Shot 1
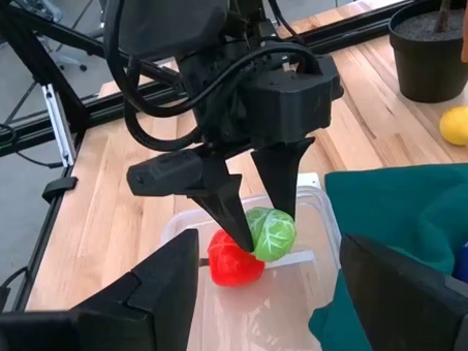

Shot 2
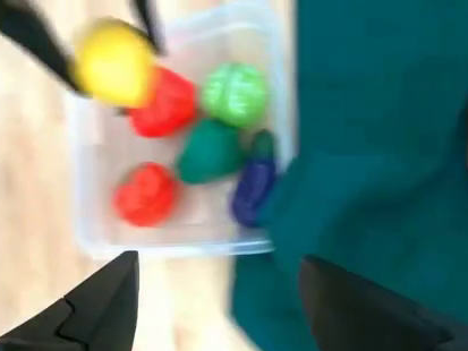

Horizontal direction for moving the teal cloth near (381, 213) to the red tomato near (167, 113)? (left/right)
left
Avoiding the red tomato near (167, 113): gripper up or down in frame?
down
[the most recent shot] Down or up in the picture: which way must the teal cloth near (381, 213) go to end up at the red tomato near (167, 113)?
up
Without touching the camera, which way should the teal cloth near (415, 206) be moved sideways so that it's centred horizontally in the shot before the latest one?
left
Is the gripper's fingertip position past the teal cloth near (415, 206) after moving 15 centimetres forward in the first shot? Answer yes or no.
No.
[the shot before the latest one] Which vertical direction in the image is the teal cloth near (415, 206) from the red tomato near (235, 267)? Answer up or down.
up
